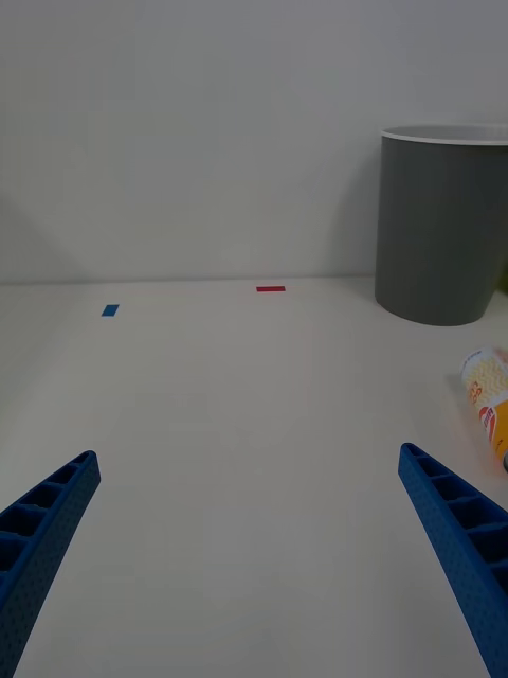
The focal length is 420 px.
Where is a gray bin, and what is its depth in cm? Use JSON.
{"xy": [443, 227], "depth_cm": 48.3}
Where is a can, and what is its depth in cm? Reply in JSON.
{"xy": [486, 377], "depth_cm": 39.1}
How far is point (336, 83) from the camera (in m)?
0.552
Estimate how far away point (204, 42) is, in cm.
52.2
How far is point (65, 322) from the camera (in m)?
0.580
